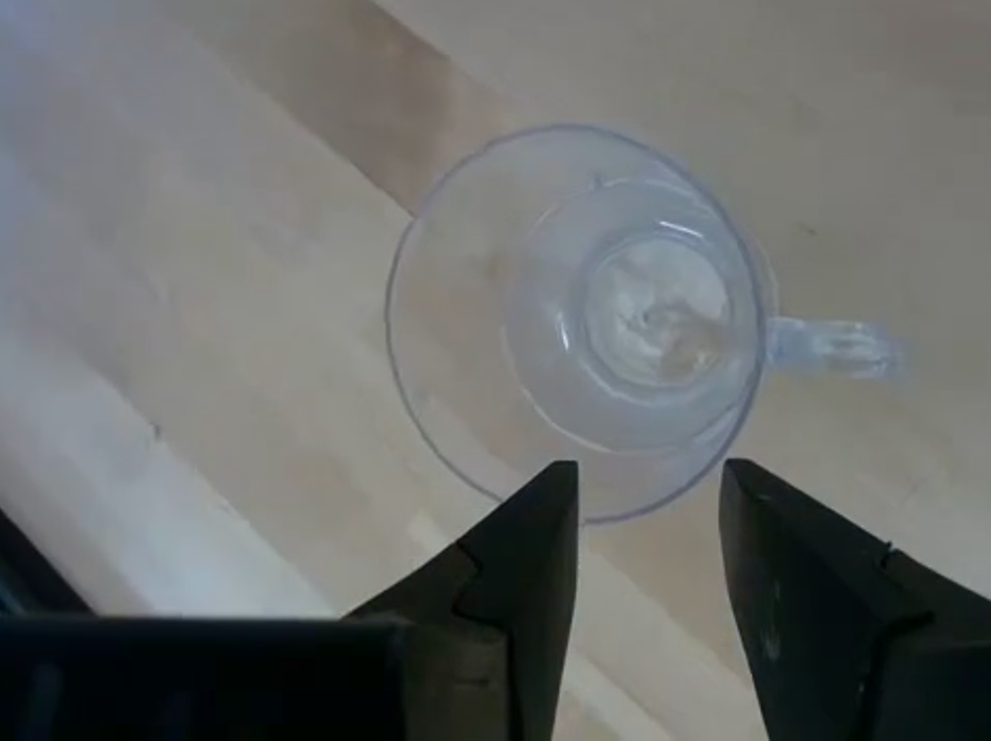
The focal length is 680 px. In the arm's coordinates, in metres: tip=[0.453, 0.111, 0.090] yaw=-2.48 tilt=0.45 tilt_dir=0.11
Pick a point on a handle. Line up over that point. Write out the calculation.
Handle: at (839, 346)
Spot straight below the gripper: (745, 405)
Offset right in the image ≈ 0.024 m
Offset up in the image ≈ 0.017 m
Image right, in the arm's axes = (cos(yaw), sin(yaw)) = (cos(-2.48), sin(-2.48)) = (-0.789, -0.614)
Image up, in the arm's axes = (-sin(yaw), cos(yaw)) = (0.614, -0.789)
Move = offset right · image right + offset up · image up = 0.024 · (-0.789, -0.614) + 0.017 · (0.614, -0.789) = (-0.008, -0.028) m
New position = tip + move = (0.453, 0.111) + (-0.008, -0.028) = (0.445, 0.083) m
Distance to move = √((-0.008)² + (-0.028)²) = 0.029 m
Lined up already (within 0.02 m)? 0.029 ≥ 0.02, so no
